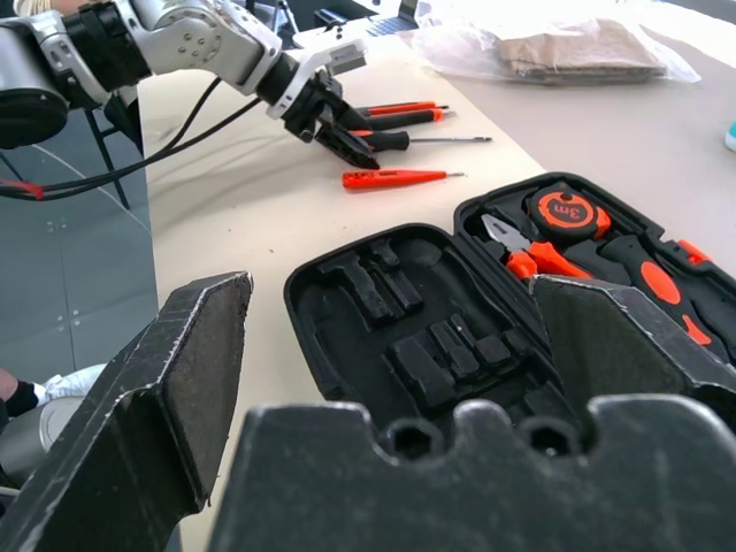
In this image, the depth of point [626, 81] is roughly 58.8 cm.
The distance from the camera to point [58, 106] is 32.3 cm.
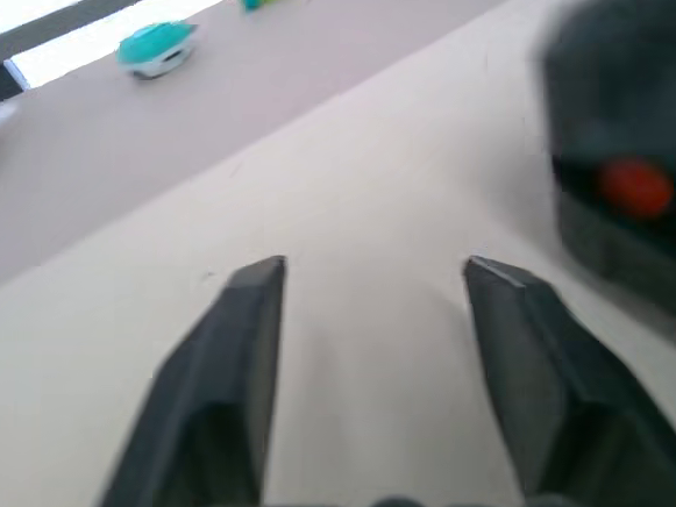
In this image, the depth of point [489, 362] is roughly 9.2 cm.
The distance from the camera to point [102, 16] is 66.7 cm.
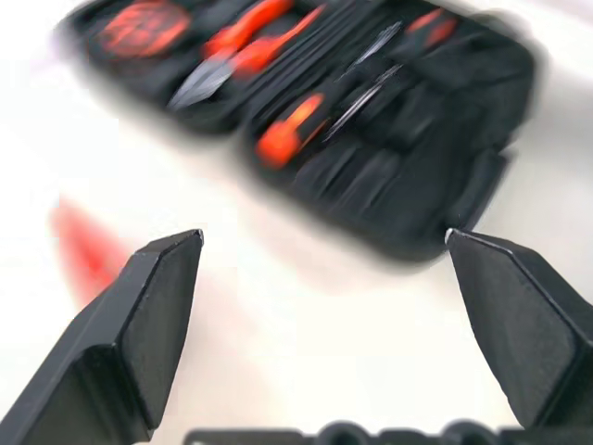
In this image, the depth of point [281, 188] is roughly 20.3 cm.
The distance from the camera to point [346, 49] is 26.9 cm.
